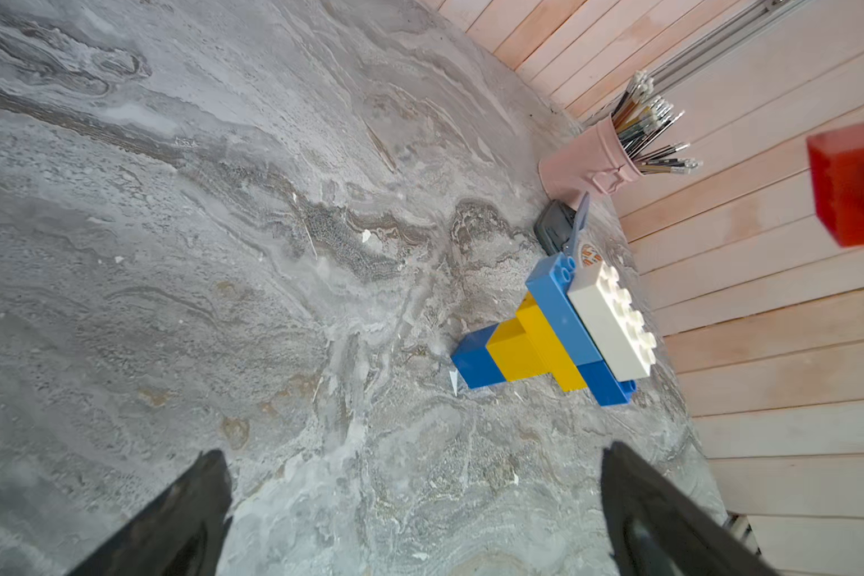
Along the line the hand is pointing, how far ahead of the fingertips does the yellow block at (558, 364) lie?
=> Close to 5.1in.
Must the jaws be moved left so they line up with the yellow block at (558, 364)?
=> no
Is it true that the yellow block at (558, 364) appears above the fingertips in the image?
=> Yes.
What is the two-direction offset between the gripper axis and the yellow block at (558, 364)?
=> It's 3.8in to the right and 3.6in down.
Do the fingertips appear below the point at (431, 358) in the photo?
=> Yes.
